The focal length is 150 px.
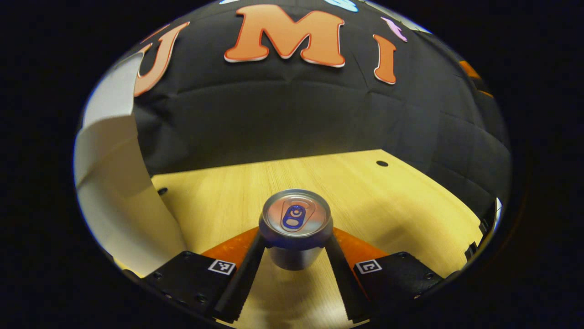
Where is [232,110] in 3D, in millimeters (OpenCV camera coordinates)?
(-189, -205, 413)

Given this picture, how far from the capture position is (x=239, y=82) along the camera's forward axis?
1.181 feet

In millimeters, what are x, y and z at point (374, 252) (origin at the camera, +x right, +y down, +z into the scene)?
(64, 74, 81)

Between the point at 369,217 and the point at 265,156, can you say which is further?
the point at 265,156

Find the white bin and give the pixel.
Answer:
(113, 192)

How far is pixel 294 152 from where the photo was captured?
57.0cm

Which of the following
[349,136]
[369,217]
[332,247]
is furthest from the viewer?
[349,136]

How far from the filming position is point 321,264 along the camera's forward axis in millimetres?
186

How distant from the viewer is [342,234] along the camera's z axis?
0.120 metres

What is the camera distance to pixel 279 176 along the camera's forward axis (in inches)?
18.17

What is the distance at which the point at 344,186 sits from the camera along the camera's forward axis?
0.406 metres

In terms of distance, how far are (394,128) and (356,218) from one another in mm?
628

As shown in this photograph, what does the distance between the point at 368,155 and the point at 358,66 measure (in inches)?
17.77

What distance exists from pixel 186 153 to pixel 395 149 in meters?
1.046

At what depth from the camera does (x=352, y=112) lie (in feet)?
1.682

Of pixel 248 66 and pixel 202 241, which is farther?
pixel 248 66

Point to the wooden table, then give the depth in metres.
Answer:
(365, 196), 0.356 metres

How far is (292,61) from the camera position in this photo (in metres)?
0.345

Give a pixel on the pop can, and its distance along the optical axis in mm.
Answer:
[295,219], 109 mm

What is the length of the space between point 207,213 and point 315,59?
0.606 meters
